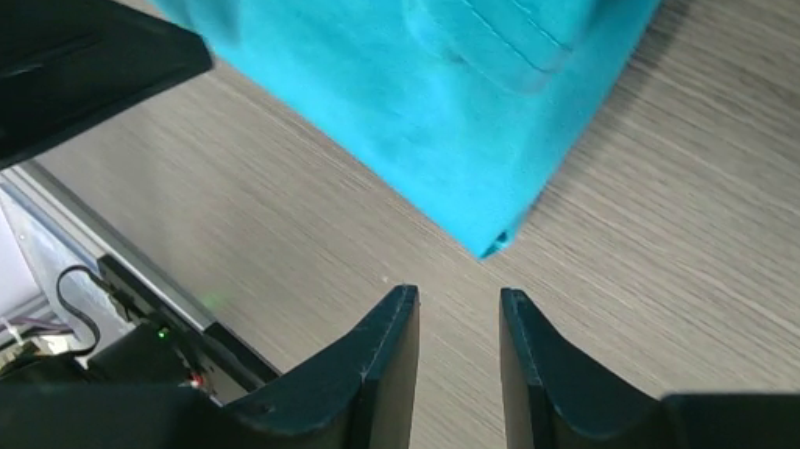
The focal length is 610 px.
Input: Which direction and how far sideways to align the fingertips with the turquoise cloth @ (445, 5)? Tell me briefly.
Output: Approximately 3 mm left.
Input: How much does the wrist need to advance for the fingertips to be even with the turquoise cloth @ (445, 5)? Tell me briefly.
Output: 52 mm along the approach axis.
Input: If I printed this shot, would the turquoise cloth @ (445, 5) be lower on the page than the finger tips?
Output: No.
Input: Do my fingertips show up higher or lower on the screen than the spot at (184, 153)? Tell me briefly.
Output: The fingertips are lower in the frame.
